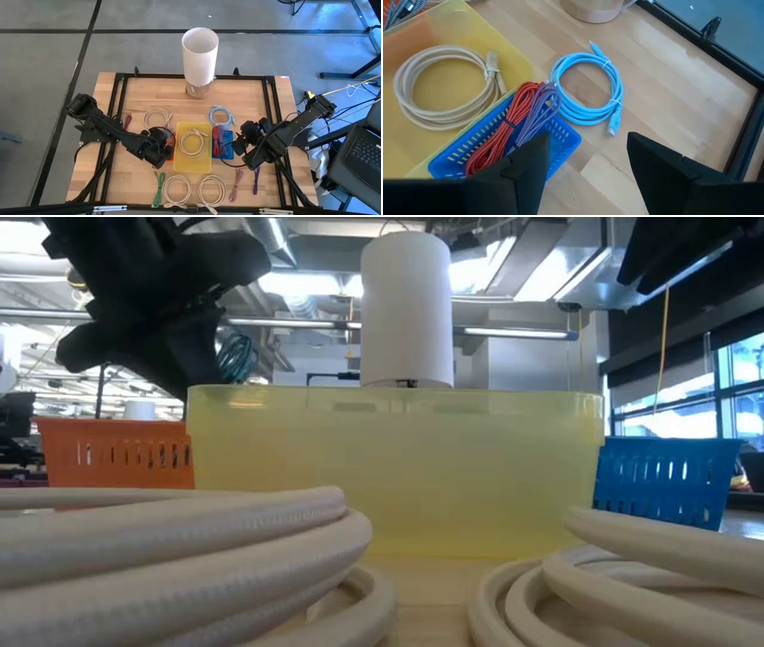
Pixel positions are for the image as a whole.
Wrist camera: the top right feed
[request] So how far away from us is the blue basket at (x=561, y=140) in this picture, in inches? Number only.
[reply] 11.8
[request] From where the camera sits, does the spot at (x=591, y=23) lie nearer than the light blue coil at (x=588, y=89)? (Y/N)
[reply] N
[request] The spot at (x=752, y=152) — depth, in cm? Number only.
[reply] 33.4
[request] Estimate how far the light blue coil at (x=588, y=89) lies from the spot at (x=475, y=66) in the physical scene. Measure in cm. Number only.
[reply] 20.2
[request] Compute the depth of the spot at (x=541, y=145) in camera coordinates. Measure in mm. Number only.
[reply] 86
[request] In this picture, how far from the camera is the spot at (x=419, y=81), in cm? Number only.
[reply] 31.2
